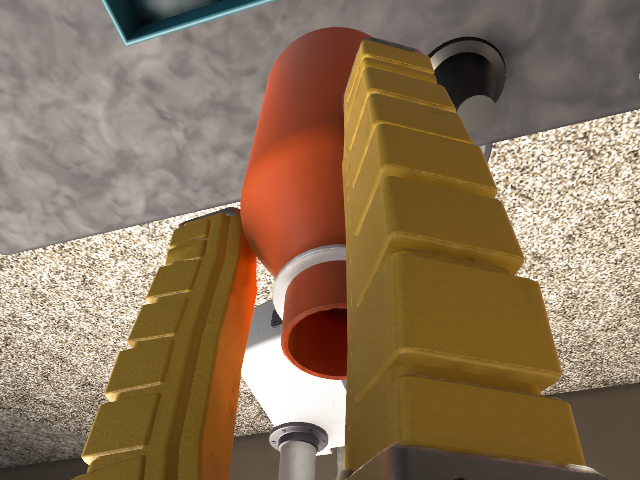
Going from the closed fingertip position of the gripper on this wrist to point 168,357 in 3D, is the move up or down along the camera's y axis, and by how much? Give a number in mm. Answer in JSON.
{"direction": "down", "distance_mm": 33}

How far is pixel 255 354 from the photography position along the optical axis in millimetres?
609

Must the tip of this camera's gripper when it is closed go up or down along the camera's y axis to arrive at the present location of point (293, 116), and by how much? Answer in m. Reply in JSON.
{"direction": "up", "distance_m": 0.025}

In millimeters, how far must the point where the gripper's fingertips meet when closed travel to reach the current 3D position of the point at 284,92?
41

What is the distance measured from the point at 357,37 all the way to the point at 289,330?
0.390 ft

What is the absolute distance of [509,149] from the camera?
1444 mm

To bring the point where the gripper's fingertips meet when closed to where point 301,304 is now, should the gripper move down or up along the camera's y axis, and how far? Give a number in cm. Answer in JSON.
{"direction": "down", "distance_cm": 2.1}

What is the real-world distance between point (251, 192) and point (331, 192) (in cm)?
2.4

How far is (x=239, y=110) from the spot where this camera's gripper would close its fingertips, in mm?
414

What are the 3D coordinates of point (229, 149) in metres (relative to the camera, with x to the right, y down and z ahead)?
(-0.103, -0.103, 0.553)

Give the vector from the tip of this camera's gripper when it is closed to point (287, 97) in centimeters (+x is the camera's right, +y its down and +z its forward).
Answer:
(-1.5, -3.4, 0.3)

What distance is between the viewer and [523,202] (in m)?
1.565

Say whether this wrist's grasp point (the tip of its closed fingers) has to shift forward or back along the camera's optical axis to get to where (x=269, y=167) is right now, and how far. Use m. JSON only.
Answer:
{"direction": "back", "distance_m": 0.019}

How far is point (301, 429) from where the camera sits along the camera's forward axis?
71.0cm

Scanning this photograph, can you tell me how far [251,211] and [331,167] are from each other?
0.026 m

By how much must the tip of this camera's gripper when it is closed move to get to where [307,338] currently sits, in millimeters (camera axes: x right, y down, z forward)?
(-9, 32, -25)

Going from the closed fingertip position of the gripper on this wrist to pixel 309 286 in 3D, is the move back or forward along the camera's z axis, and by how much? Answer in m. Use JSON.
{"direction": "back", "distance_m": 0.039}

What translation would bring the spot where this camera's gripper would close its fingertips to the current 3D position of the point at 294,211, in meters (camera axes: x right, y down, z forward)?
(-0.012, 0.001, -0.026)

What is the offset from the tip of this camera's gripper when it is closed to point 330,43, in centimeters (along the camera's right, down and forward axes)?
(-0.2, -5.9, 2.6)

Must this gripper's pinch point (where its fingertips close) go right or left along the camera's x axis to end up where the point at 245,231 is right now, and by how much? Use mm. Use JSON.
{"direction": "left", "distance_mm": 26}
